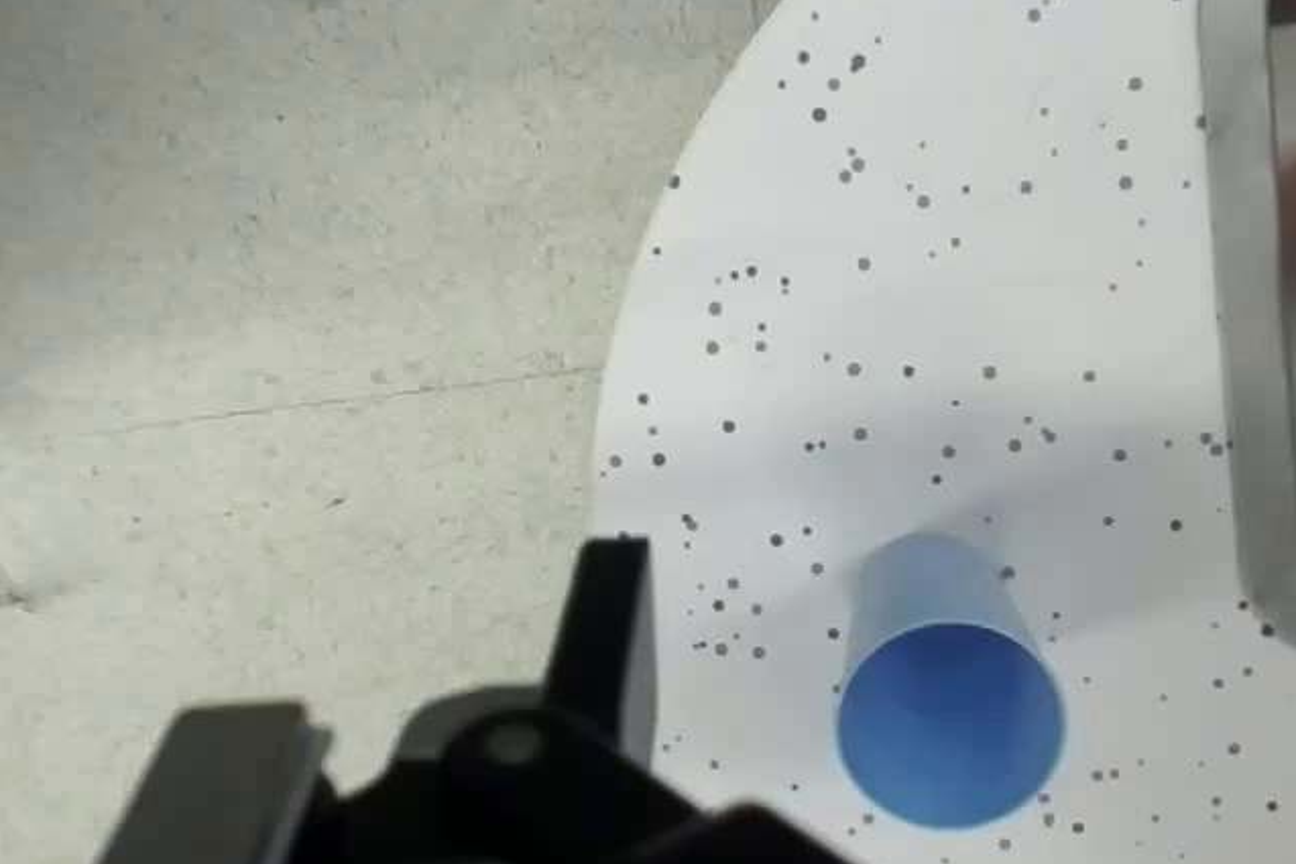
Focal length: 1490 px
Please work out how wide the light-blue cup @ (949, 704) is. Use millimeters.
43 millimeters
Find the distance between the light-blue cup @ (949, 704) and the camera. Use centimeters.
30.3 centimeters
